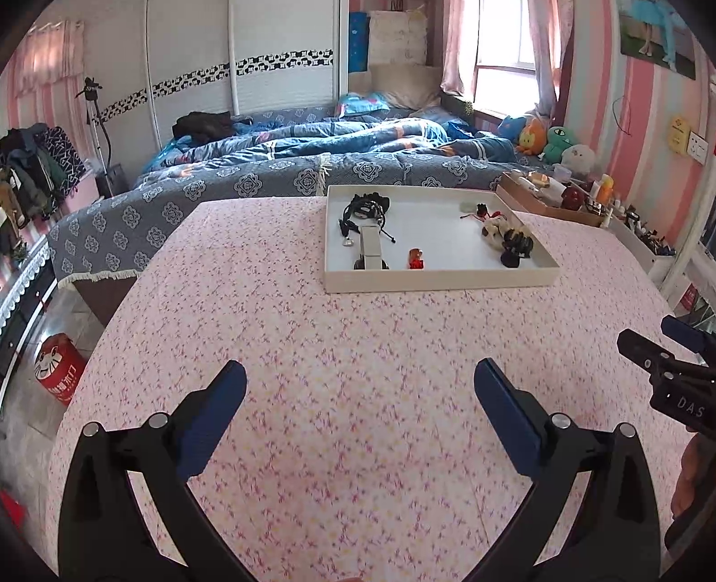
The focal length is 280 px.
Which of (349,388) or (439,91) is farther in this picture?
(439,91)

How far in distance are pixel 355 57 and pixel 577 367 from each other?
2.878 metres

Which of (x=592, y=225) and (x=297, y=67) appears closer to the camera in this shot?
(x=592, y=225)

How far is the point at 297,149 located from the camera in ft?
4.035

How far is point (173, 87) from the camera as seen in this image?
5.585ft

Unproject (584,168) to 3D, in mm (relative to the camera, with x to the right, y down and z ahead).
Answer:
(927, -494, 773)

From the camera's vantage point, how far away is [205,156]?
133.0 cm

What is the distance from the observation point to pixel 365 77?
205.3cm

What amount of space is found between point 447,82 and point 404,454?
2.397m

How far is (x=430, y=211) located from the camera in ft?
1.540

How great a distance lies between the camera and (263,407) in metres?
0.217

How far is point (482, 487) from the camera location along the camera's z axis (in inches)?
6.56

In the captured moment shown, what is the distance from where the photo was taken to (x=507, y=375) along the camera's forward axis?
0.243 metres

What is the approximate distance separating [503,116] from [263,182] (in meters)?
1.614

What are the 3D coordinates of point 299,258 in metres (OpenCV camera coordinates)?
(-0.079, -0.043, 0.367)

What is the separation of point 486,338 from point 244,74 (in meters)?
2.780

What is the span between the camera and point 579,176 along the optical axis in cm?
79.9

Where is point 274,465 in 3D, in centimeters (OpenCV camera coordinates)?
(-6.5, 13.8, 18.1)

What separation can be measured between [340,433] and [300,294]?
6.59 inches

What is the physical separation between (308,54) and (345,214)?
95.51 inches

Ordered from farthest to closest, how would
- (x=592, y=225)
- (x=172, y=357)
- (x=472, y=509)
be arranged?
(x=592, y=225), (x=172, y=357), (x=472, y=509)

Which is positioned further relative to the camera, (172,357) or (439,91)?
(439,91)

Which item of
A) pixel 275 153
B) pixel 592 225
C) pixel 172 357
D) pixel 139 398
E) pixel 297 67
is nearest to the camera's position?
pixel 139 398
